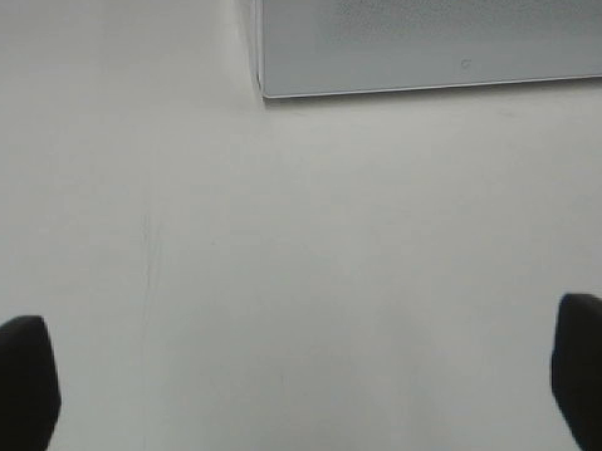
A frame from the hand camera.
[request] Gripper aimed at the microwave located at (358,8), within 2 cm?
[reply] no
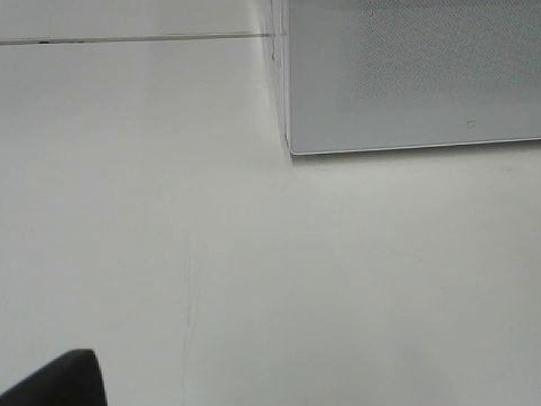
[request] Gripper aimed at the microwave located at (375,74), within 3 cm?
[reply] no
